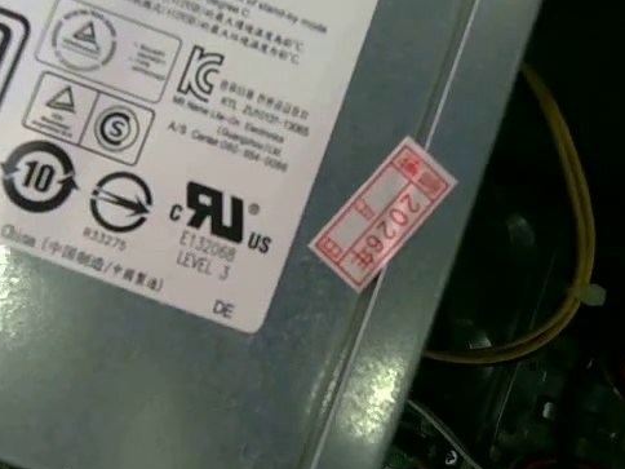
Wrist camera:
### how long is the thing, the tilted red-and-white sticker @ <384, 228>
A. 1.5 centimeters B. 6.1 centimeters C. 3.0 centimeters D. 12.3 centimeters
A

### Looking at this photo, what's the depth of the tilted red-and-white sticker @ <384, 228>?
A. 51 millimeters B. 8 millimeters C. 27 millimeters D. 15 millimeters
A

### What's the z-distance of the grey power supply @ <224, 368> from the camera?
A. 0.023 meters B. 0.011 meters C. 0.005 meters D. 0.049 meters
D

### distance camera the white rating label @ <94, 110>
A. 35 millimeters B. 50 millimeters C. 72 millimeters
B

